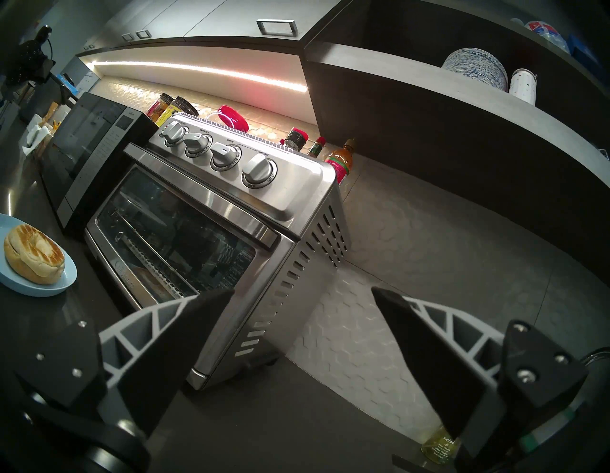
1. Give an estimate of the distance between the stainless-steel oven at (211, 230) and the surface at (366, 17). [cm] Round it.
distance from the stainless-steel oven at (211, 230) to the surface at (366, 17) is roughly 76 centimetres
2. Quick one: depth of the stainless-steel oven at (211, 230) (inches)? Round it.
The stainless-steel oven at (211, 230) is at a depth of 12 inches.
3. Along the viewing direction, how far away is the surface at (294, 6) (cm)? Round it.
From the viewpoint of this photo, the surface at (294, 6) is 51 centimetres away.
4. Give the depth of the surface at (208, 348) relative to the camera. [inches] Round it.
The camera is separated from the surface at (208, 348) by 10 inches.
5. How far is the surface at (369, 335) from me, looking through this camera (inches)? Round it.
The distance between the lens and the surface at (369, 335) is 22 inches.
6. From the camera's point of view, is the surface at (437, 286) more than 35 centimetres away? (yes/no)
yes
